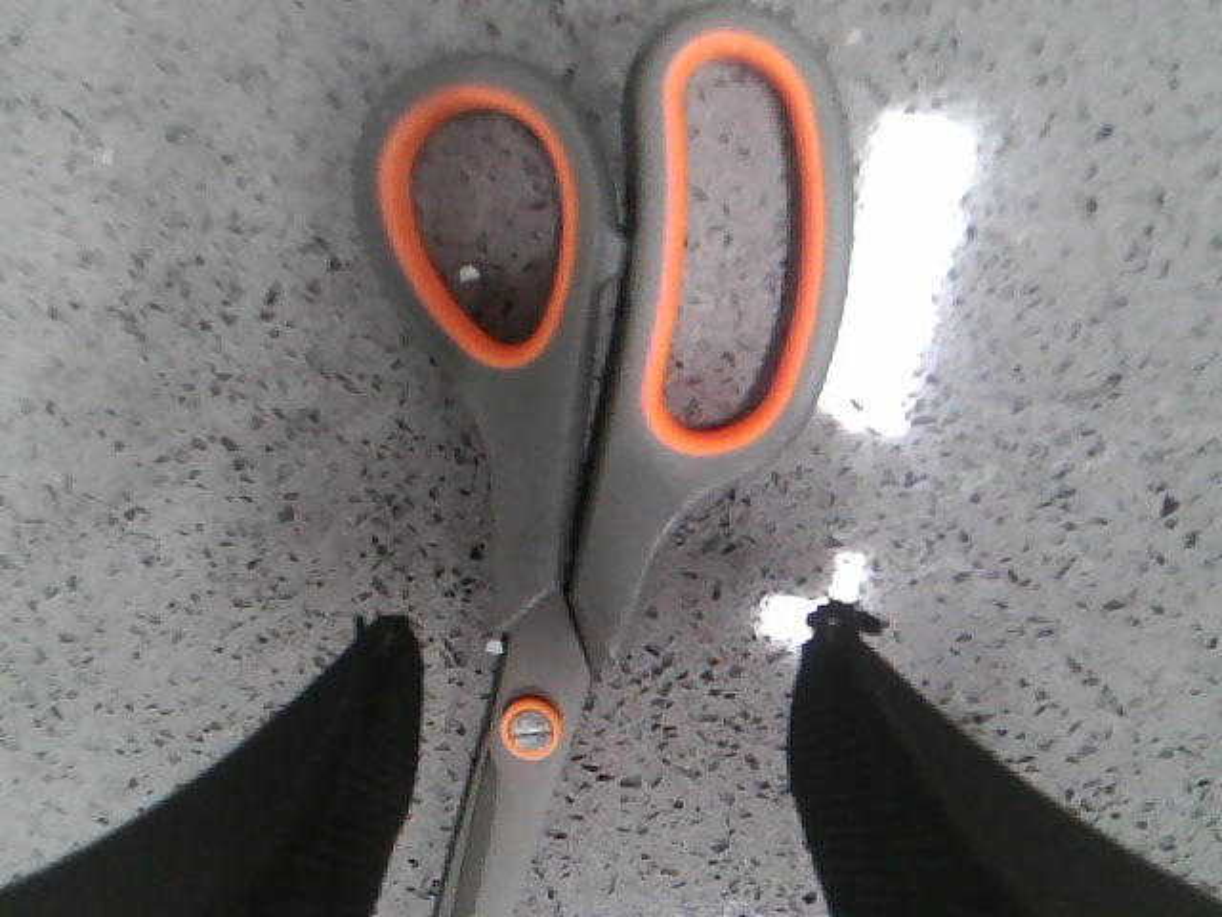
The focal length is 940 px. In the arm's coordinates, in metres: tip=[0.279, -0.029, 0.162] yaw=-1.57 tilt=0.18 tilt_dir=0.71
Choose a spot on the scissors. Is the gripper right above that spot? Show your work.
Scissors: at (537, 444)
Going straight down, the gripper lands at: (633, 571)
Gap right in the image ≈ -0.016 m
Gap up in the image ≈ 0.020 m
Image right, in the arm's axes = (cos(yaw), sin(yaw)) = (cos(-1.57), sin(-1.57)) = (0.001, -1.000)
Image up, in the arm's axes = (-sin(yaw), cos(yaw)) = (1.000, 0.001)
Move = gap right × image right + gap up × image up = -0.016 × (0.001, -1.000) + 0.020 × (1.000, 0.001) = (0.020, 0.016) m
New position = tip + move = (0.279, -0.029) + (0.020, 0.016) = (0.299, -0.013) m
Distance to move = √(0.020² + 0.016²) = 0.026 m
Lined up (within 0.02 m)? 0.026 ≥ 0.02, so no
